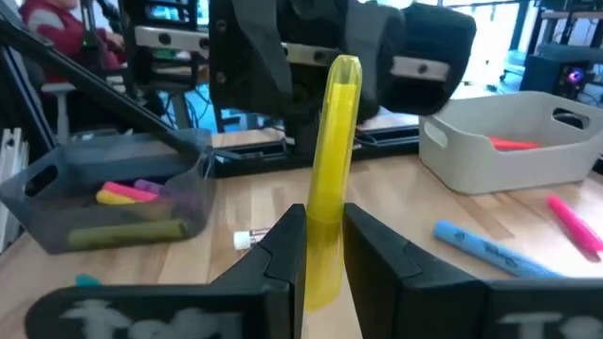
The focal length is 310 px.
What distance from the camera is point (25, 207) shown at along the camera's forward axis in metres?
0.29

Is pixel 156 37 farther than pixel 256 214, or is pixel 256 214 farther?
pixel 256 214

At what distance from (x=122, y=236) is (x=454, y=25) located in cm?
34.7

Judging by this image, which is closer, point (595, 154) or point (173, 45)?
point (173, 45)

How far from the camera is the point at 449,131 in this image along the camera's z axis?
0.36 metres

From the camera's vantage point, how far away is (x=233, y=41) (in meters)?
0.14

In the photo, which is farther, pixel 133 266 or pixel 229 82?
pixel 133 266

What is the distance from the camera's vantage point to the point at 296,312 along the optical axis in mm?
67

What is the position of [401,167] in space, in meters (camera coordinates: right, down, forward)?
(0.145, -0.004, 0.449)

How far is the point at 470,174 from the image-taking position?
1.188 ft

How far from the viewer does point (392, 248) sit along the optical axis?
2.87 inches

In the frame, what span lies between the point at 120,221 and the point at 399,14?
1.019 feet

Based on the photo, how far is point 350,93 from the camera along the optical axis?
0.10m

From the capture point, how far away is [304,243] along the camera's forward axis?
7.7 centimetres

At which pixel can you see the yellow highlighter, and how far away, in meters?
[332,179], 0.100 meters

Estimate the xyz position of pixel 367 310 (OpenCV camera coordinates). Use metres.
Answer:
(0.017, 0.036, 0.080)

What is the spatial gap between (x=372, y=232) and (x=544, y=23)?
4160mm

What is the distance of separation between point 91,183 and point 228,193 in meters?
0.19
